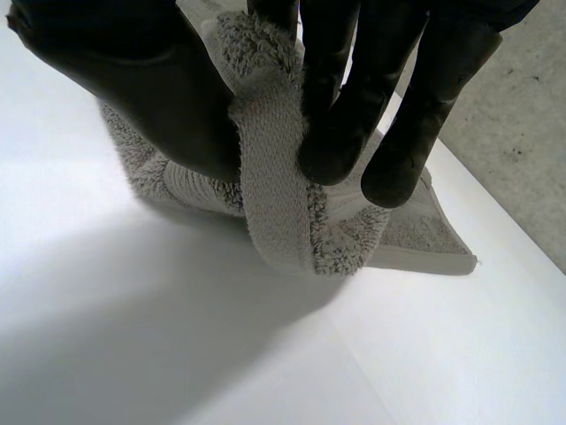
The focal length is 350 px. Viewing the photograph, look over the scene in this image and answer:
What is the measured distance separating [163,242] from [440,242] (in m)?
0.266

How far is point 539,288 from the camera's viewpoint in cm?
44.1

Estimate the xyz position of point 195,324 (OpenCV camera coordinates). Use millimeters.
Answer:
(-37, 50, 152)

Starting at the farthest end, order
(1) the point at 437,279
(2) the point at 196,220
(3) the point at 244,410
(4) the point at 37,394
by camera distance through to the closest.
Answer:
(1) the point at 437,279
(2) the point at 196,220
(3) the point at 244,410
(4) the point at 37,394

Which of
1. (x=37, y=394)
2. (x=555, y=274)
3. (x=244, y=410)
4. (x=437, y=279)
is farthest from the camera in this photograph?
(x=555, y=274)

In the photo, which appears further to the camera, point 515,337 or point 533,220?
point 533,220

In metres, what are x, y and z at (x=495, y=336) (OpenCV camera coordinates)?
(0.185, 0.109, 0.295)

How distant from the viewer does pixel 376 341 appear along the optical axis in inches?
8.22

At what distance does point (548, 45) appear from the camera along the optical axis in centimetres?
53.5

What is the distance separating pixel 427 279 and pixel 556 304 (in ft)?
0.942

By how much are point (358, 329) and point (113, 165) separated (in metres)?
0.166

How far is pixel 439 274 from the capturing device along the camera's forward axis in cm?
30.4

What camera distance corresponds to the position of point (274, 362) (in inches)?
6.39

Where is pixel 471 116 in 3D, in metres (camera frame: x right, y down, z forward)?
(0.343, -0.167, 0.619)

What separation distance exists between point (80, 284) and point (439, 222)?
0.324 metres

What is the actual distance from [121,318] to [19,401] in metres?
0.039

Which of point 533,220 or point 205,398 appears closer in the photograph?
point 205,398

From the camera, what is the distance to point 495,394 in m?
0.245

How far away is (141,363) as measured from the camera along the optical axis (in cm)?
13.1

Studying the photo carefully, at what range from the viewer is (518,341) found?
1.034 ft

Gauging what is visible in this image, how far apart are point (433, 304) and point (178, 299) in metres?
0.204

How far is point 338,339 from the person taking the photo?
0.193m

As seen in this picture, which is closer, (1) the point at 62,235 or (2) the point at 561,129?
(1) the point at 62,235
